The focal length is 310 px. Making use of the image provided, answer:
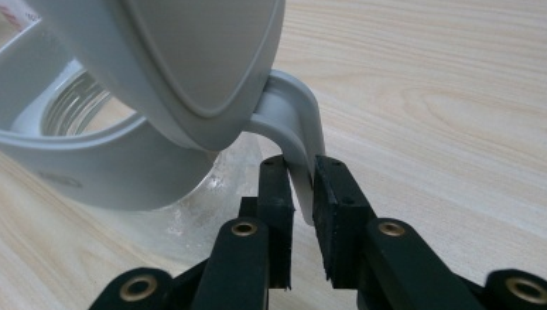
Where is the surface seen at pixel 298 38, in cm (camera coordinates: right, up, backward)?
(2.2, 9.9, -26.3)

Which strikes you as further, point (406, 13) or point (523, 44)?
point (406, 13)

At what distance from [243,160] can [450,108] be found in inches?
5.36

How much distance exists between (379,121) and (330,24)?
11.7cm

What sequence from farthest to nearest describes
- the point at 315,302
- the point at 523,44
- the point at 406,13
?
the point at 406,13 → the point at 523,44 → the point at 315,302

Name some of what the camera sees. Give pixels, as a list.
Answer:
- smooth white plastic flip lid (187, 55)

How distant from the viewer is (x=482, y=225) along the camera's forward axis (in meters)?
0.151

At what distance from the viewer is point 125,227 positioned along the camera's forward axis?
0.590 feet

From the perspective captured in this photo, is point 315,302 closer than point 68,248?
Yes

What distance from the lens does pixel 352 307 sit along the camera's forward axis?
138 millimetres

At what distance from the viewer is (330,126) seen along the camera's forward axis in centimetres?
20.2

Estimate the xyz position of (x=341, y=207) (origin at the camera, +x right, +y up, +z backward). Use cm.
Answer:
(1.6, -1.3, -7.4)

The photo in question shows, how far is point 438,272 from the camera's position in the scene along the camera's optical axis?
5.6 centimetres

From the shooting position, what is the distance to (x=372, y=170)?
0.178m

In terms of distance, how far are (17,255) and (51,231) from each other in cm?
2.1

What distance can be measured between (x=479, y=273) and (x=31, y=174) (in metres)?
0.281

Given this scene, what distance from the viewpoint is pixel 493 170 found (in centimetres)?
16.7

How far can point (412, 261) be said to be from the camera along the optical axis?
0.193ft
